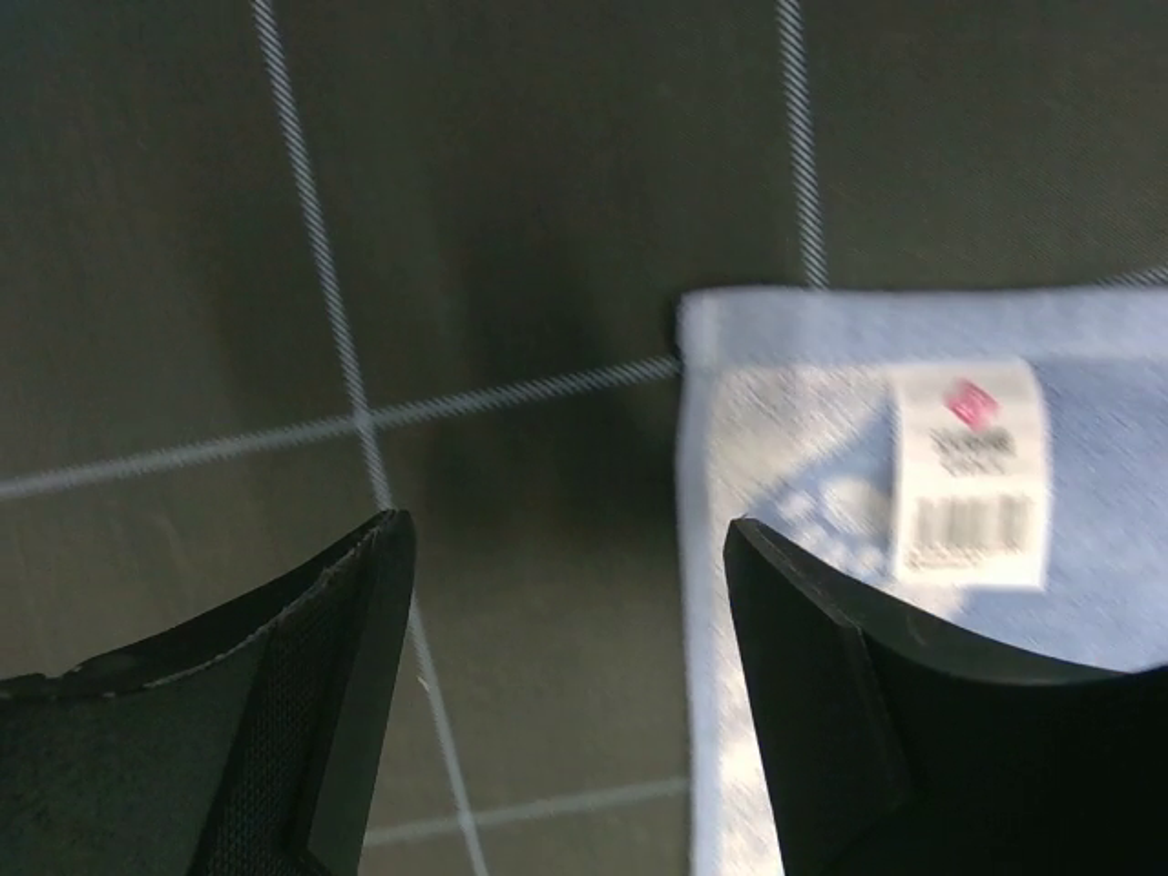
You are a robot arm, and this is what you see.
Q1. Give the 3D distance separating the label seen at x=971, y=519 and the towel seen at x=789, y=415.
A1. ~4.4cm

Q2. Am I right that the label seen at x=971, y=519 is wider than 1.3cm?
A2. Yes

Q3. Determine the length of the label seen at x=971, y=519.
A3. ~4.8cm

Q4. depth of the towel seen at x=789, y=415
A4. ~16.1cm

